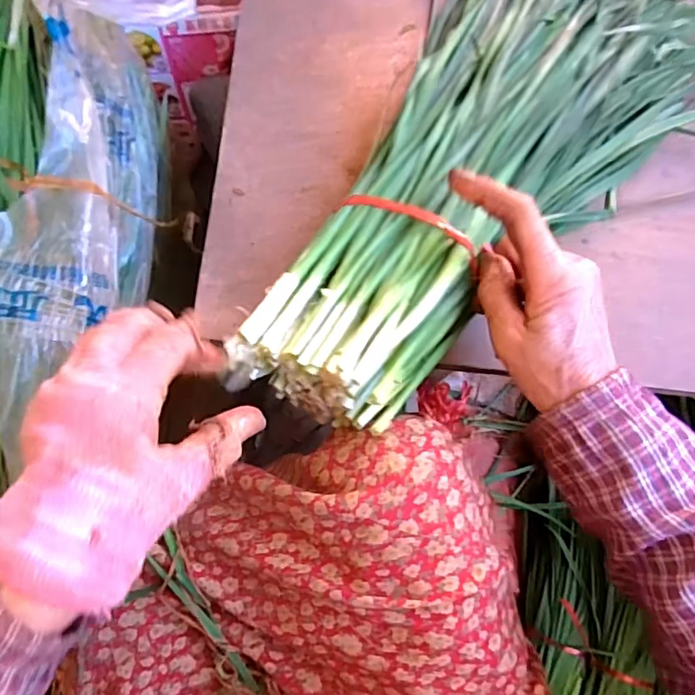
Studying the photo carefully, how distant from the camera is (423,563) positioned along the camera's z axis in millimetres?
283

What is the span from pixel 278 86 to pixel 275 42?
0.042 m

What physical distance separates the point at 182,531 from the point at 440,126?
32.4 cm

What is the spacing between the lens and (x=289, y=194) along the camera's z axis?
17.00 inches

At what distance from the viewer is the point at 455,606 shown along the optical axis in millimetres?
284

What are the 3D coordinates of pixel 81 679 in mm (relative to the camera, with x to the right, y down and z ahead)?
(-191, 238, 343)

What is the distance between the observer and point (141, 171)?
0.477 metres

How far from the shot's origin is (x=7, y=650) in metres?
0.193

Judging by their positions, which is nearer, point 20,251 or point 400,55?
point 20,251

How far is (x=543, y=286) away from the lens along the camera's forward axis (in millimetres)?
298

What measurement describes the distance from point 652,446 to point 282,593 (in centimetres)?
23.3

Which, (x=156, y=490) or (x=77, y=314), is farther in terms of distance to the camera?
(x=77, y=314)

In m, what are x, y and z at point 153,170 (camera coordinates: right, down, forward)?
(-0.176, -0.155, 0.494)

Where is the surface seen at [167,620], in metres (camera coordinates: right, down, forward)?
(-0.131, 0.199, 0.357)

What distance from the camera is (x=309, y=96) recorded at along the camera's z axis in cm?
47.0

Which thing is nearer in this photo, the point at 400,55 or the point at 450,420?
the point at 400,55

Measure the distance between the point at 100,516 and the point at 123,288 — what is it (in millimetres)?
276

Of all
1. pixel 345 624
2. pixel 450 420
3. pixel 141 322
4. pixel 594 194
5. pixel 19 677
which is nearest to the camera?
pixel 19 677

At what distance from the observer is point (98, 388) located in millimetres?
226

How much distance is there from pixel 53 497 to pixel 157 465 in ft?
0.144

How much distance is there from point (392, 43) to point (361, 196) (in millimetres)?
217

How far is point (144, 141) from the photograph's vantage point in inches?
19.39

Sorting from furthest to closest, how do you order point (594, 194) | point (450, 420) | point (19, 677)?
point (450, 420) > point (594, 194) > point (19, 677)
